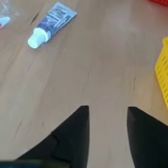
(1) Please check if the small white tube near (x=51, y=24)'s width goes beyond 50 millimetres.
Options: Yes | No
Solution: No
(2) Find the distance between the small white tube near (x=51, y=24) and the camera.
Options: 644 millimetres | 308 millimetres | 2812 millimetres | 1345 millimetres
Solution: 308 millimetres
